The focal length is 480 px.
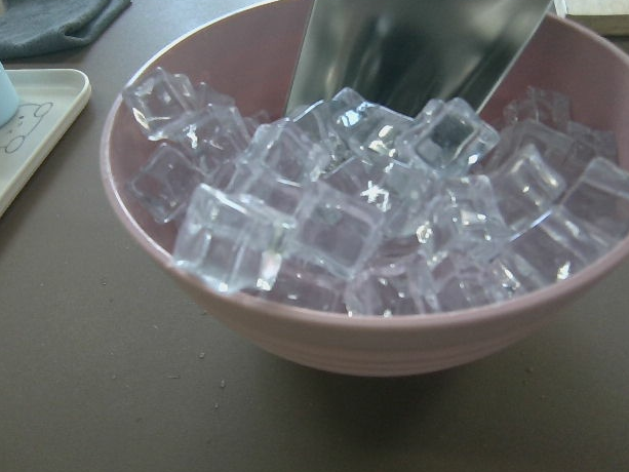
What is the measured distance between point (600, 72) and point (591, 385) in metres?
0.125

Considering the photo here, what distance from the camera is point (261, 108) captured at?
24.0cm

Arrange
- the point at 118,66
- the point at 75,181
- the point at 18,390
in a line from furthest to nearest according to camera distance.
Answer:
the point at 118,66, the point at 75,181, the point at 18,390

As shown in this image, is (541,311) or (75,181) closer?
(541,311)

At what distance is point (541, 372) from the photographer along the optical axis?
204 millimetres

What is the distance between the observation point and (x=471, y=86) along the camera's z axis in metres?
0.200

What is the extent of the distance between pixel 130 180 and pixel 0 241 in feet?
0.579

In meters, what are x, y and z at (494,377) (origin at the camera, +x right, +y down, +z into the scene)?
(0.077, 0.061, 0.205)

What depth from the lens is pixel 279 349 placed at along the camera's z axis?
14.7cm

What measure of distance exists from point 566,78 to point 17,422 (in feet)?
0.928

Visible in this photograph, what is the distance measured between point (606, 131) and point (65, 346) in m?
0.259

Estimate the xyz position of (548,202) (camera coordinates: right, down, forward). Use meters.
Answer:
(0.079, -0.011, 0.162)

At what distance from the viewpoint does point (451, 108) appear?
201 millimetres

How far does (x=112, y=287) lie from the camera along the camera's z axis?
0.850ft

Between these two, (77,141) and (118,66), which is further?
(118,66)

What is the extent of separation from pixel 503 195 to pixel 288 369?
0.391 feet

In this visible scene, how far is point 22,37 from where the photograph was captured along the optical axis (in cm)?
43.7

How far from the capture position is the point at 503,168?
181 millimetres

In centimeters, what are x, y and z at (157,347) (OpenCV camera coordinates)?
(-7.7, 5.5, 23.3)

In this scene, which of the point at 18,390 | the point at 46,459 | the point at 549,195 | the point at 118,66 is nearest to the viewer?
the point at 549,195

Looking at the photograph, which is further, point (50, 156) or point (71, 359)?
point (50, 156)

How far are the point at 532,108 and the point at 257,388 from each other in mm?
169

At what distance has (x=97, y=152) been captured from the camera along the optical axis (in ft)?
1.101
